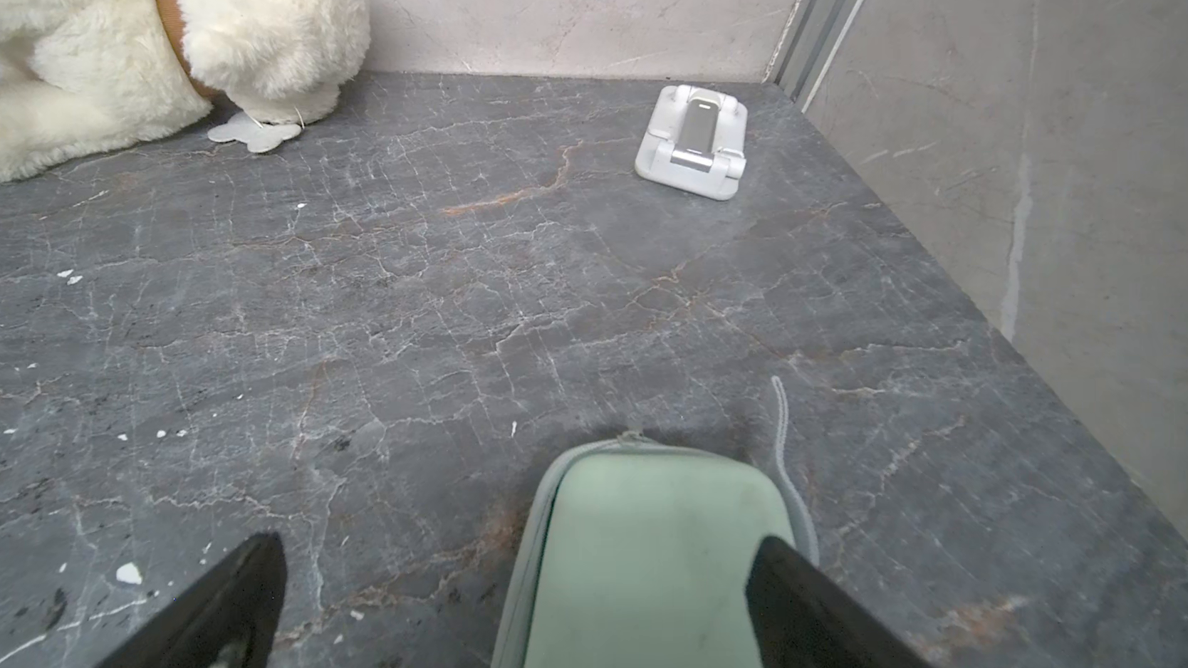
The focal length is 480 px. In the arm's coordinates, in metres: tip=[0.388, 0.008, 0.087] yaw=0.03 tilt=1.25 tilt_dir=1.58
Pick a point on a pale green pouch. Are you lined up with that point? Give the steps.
Pale green pouch: at (648, 558)
Going straight down, the gripper lands at: (522, 624)
Error right in the picture ≈ 0.035 m
Error up in the picture ≈ 0.015 m
Picture right, in the arm's axes = (cos(yaw), sin(yaw)) = (cos(0.03), sin(0.03)) = (1.000, 0.030)
Picture up, in the arm's axes = (-sin(yaw), cos(yaw)) = (-0.030, 1.000)
Move = error right × picture right + error up × picture up = 0.035 × (1.000, 0.030) + 0.015 × (-0.030, 1.000) = (0.035, 0.016) m
New position = tip + move = (0.388, 0.008) + (0.035, 0.016) = (0.423, 0.024) m
Length of the move = √(0.035² + 0.016²) = 0.038 m
Lined up (within 0.02 m)? 0.038 ≥ 0.02, so no
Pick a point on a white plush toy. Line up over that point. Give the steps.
White plush toy: at (85, 40)
Going straight down, the gripper lands at: (522, 624)
Error right in the picture ≈ -0.233 m
Error up in the picture ≈ 0.222 m
Picture right, in the arm's axes = (cos(yaw), sin(yaw)) = (cos(0.03), sin(0.03)) = (1.000, 0.030)
Picture up, in the arm's axes = (-sin(yaw), cos(yaw)) = (-0.030, 1.000)
Move = error right × picture right + error up × picture up = -0.233 × (1.000, 0.030) + 0.222 × (-0.030, 1.000) = (-0.240, 0.215) m
New position = tip + move = (0.388, 0.008) + (-0.240, 0.215) = (0.148, 0.223) m
Length of the move = √((-0.240)² + 0.215²) = 0.322 m
Lined up before the move (within 0.02 m)? 0.322 ≥ 0.02, so no
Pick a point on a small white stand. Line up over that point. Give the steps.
Small white stand: at (692, 140)
Going straight down, the gripper lands at: (522, 624)
Error right in the picture ≈ 0.109 m
Error up in the picture ≈ 0.263 m
Picture right, in the arm's axes = (cos(yaw), sin(yaw)) = (cos(0.03), sin(0.03)) = (1.000, 0.030)
Picture up, in the arm's axes = (-sin(yaw), cos(yaw)) = (-0.030, 1.000)
Move = error right × picture right + error up × picture up = 0.109 × (1.000, 0.030) + 0.263 × (-0.030, 1.000) = (0.101, 0.266) m
New position = tip + move = (0.388, 0.008) + (0.101, 0.266) = (0.489, 0.274) m
Length of the move = √(0.101² + 0.266²) = 0.285 m
Lined up before the move (within 0.02 m)? 0.285 ≥ 0.02, so no
